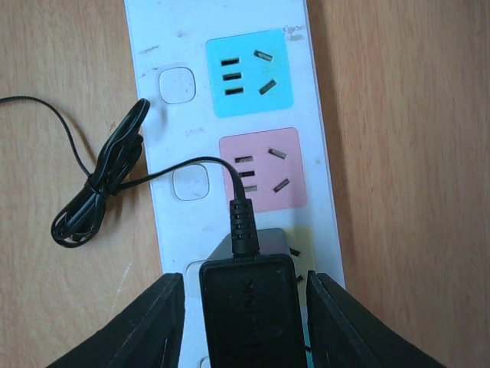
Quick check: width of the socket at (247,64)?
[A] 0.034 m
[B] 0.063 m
[A]
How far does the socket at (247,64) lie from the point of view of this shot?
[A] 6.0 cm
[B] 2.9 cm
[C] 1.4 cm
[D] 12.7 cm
[D]
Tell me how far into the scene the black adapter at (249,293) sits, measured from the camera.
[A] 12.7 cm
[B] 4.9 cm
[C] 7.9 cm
[C]
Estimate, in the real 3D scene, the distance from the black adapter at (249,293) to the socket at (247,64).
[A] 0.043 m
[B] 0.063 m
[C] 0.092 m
[C]
